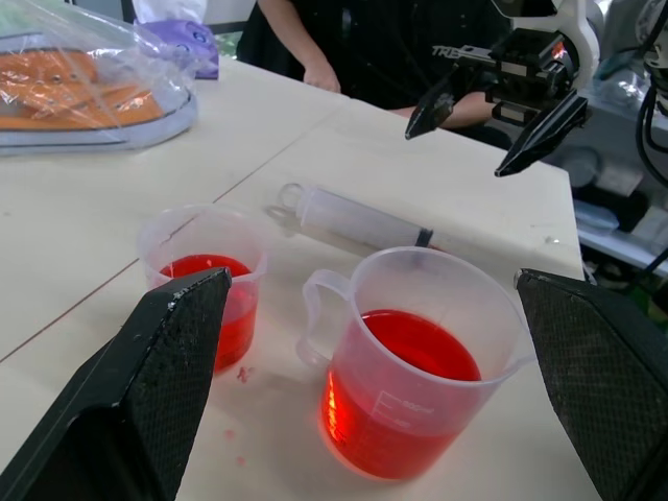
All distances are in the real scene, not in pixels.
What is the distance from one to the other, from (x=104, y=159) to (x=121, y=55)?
0.123 metres

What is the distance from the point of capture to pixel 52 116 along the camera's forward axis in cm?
40.9

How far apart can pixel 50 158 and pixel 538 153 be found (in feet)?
1.464

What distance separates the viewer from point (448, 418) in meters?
0.194

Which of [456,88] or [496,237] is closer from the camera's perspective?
[456,88]

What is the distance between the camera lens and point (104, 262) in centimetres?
31.7

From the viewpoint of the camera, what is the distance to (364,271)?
225 mm

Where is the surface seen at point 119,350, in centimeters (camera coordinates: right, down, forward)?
(-3.3, 1.5, 6.3)

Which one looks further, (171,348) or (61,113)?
(61,113)

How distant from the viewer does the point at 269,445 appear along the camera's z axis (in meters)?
0.236

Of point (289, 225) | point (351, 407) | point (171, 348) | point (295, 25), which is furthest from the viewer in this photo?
point (295, 25)

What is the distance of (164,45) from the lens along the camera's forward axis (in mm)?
492

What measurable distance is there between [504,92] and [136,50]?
1.330 ft

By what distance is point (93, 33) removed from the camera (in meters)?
0.437

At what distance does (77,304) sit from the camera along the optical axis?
0.928ft

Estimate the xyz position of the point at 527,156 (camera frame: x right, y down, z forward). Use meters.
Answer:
(0.113, -0.058, 0.239)

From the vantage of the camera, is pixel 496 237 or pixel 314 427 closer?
pixel 314 427

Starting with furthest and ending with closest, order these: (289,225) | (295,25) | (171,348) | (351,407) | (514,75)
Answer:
(295,25) > (289,225) > (514,75) > (351,407) > (171,348)

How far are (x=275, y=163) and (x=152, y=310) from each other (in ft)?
1.442

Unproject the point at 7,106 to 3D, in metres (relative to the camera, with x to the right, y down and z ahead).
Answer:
(-0.316, -0.144, 0.392)

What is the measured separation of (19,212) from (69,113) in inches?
5.18

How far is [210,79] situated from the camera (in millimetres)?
654

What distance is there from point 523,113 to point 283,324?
0.230 m
